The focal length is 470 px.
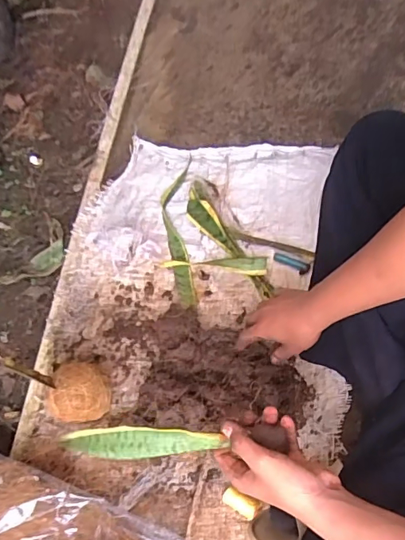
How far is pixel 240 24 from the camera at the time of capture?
103.0 cm

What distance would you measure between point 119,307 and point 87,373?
15.9cm

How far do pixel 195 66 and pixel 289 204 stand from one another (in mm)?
331

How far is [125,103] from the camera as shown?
3.292ft

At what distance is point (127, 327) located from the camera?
2.605ft

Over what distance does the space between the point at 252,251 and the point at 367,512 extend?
19.98 inches

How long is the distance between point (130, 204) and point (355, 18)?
569 millimetres

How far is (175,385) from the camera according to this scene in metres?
0.684

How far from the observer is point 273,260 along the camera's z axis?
0.791m

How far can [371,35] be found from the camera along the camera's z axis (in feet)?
3.183

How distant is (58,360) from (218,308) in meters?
0.259

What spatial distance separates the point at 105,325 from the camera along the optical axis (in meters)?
0.802

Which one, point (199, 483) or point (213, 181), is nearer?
point (199, 483)

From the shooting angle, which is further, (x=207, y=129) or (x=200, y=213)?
(x=207, y=129)

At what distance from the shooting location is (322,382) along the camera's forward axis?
0.685 m

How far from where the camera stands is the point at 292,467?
401mm

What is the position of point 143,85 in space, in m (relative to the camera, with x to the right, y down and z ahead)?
(-0.092, -0.324, 1.009)

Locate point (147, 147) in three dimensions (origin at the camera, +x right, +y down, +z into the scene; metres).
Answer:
(-0.084, -0.200, 0.934)

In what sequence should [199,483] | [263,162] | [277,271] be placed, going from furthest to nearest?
[263,162]
[277,271]
[199,483]

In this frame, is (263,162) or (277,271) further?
(263,162)

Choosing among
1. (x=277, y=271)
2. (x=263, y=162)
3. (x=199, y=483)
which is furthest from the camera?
(x=263, y=162)

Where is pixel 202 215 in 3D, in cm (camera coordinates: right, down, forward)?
(0.9, -8.1, 83.8)

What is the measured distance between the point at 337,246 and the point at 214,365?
257 mm
